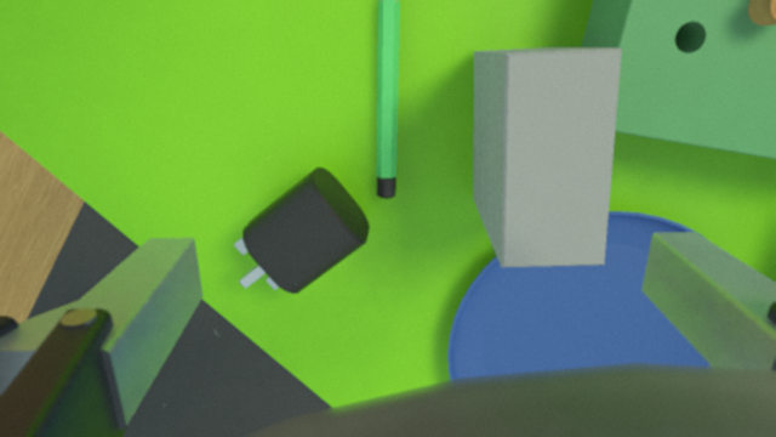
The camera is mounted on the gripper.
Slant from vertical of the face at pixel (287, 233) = 84 degrees
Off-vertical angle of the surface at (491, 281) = 67 degrees
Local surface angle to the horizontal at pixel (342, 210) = 89 degrees
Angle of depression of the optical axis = 72 degrees
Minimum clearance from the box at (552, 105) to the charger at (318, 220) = 48 millimeters
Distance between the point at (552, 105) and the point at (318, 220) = 101 millimeters
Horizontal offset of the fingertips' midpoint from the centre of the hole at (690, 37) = 104 millimeters
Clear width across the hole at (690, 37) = 10 millimeters
